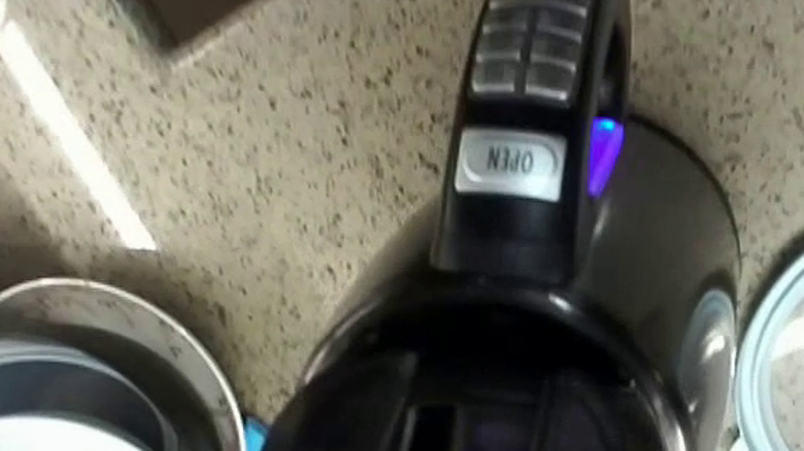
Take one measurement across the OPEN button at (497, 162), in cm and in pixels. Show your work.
True size ≈ 3.0 cm
Edges: (456, 159), (563, 169)
Size in pixels = √((563 - 456)² + (169 - 159)²) = 107 px
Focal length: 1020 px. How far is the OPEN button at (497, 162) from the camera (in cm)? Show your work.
Depth = focal length × true size / size in pixels = 1020 × 3.0 / 107 = 28.6 cm
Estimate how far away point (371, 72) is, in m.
0.502
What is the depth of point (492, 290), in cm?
28.1
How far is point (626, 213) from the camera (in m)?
0.338
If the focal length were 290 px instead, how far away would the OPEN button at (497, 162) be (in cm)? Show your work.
Depth = focal length × true size / size in pixels = 290 × 3.0 / 107 = 8.1 cm
